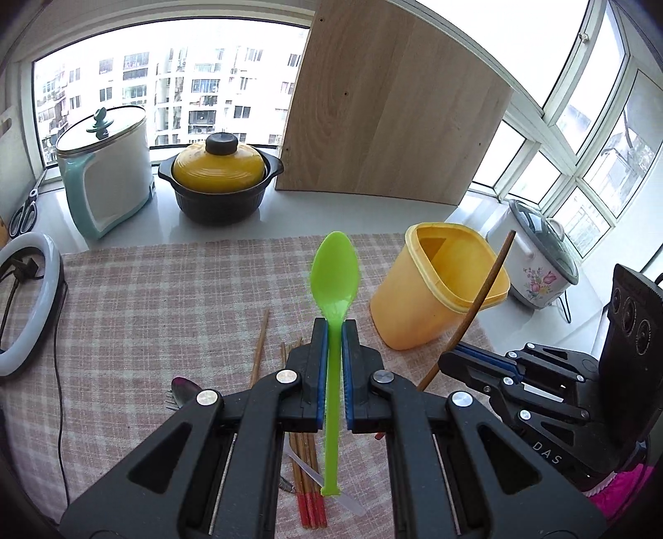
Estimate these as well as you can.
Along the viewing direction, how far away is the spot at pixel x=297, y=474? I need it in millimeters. Roughly 189 mm from the viewpoint.
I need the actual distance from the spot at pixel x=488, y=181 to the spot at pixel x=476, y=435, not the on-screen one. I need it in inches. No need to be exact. Best guess: 45 in.
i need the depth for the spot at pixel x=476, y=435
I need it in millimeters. 48 mm, roughly.
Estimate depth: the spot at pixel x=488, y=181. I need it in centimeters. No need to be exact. Depth: 91 cm.
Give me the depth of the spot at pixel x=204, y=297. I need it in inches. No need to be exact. 11 in or so.
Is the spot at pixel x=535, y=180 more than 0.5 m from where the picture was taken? yes
